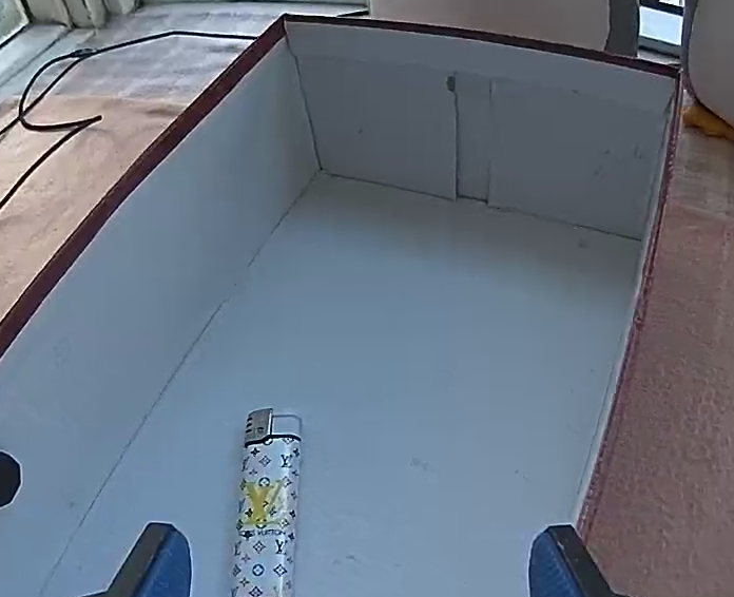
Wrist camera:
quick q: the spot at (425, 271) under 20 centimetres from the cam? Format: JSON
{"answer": false}
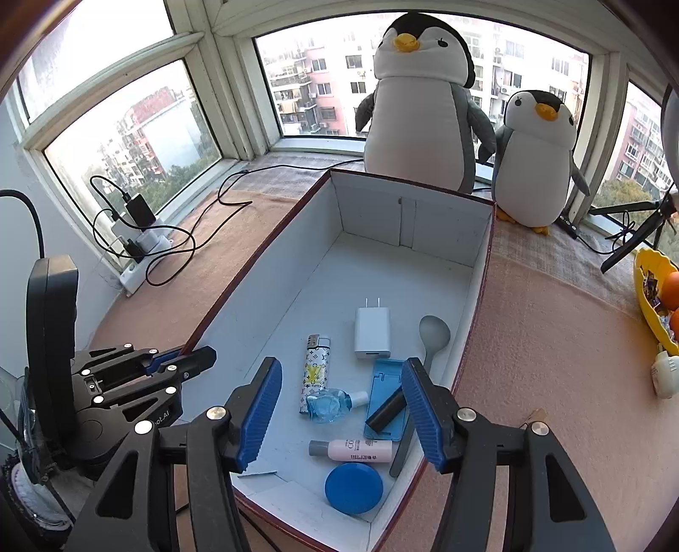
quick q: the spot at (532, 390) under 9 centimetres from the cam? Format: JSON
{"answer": false}
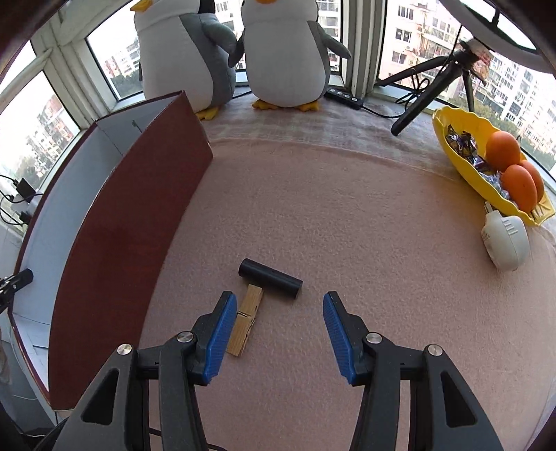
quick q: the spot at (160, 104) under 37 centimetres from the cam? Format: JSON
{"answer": true}
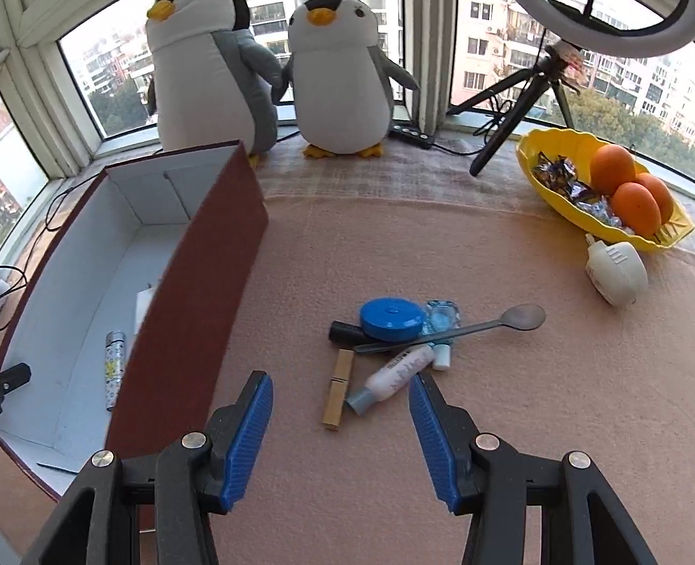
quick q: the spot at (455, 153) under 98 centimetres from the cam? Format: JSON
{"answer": true}
